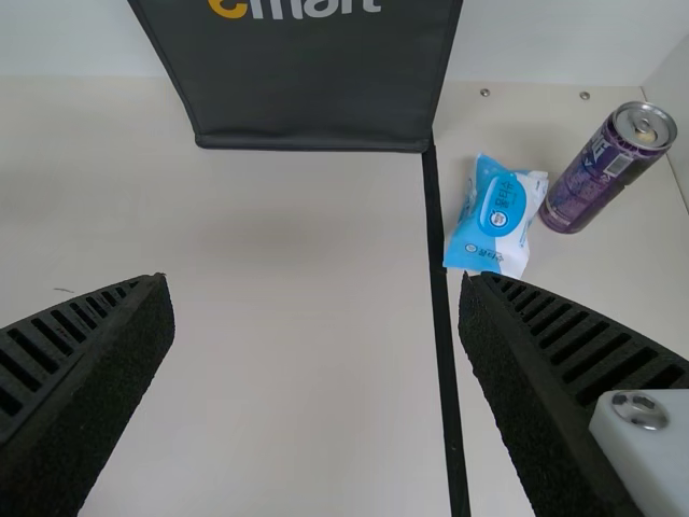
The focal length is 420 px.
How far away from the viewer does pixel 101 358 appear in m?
0.079

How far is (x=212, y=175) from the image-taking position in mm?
520

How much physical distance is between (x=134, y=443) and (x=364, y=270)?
11.04 inches

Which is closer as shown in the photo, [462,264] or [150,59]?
[462,264]

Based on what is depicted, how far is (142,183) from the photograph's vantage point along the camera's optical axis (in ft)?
1.686

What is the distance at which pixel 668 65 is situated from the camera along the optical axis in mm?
551

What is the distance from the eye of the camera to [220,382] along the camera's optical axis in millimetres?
415

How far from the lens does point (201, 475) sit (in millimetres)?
380

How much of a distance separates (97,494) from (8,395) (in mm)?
393

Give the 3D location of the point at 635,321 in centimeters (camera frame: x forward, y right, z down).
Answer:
(44.9, 31.2, 6.8)

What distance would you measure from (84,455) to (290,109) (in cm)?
45.9

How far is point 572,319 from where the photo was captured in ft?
0.285

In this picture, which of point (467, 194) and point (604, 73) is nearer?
point (467, 194)

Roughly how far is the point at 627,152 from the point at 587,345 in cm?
36.4

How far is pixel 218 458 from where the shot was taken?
387 mm

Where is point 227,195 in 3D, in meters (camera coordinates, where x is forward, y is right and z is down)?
(0.508, -0.141, -0.075)

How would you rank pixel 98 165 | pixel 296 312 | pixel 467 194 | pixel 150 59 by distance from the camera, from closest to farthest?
pixel 296 312 → pixel 467 194 → pixel 98 165 → pixel 150 59

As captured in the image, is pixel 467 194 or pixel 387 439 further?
pixel 467 194

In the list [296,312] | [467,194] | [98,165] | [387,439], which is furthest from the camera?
[98,165]

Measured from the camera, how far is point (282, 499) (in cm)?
37.3

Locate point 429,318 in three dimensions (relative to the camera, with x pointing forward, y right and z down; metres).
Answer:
(0.446, 0.088, 0.063)

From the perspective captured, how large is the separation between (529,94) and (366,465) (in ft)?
1.714

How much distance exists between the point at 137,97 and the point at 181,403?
0.416 m
